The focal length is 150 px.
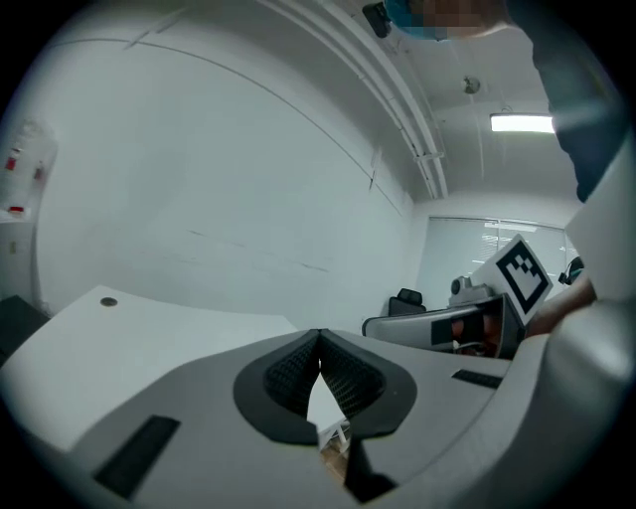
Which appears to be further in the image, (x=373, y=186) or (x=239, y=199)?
(x=373, y=186)

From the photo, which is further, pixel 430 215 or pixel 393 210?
pixel 430 215

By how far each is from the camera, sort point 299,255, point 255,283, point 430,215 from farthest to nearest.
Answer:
point 430,215
point 299,255
point 255,283

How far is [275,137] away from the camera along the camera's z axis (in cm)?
81.9

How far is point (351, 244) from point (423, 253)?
1478 millimetres

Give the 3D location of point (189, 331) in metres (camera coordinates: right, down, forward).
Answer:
(-0.430, 0.256, 0.383)

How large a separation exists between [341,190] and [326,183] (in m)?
0.169

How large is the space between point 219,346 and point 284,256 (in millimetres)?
668

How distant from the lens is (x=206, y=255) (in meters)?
0.696

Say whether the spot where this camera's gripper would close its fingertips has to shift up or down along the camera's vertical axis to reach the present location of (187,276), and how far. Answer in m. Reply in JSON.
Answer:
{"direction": "down", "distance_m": 0.058}

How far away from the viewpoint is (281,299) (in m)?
1.008

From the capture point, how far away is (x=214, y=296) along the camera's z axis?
73.7cm

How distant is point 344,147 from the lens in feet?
3.881

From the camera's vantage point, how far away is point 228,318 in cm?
57.3

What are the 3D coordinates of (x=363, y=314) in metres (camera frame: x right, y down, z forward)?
(0.544, 0.699, 1.670)

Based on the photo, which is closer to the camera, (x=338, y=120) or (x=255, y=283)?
(x=255, y=283)

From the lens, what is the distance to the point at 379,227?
163.5 cm

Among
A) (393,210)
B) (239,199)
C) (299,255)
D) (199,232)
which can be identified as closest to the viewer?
(199,232)

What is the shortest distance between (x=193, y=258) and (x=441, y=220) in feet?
9.649

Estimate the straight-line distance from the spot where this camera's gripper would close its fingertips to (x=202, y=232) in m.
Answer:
0.846

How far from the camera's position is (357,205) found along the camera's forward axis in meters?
1.367

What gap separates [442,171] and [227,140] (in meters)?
2.381

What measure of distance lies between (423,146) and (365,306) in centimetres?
209.6

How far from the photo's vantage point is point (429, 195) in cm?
212.9

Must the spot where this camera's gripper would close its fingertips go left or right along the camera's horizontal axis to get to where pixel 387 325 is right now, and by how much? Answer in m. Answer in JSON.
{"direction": "right", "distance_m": 0.053}

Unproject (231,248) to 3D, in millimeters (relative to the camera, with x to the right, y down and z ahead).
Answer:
(-481, -43, 774)

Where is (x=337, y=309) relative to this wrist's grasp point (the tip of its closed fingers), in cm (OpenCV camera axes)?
(18.3, 46.0, 126.2)
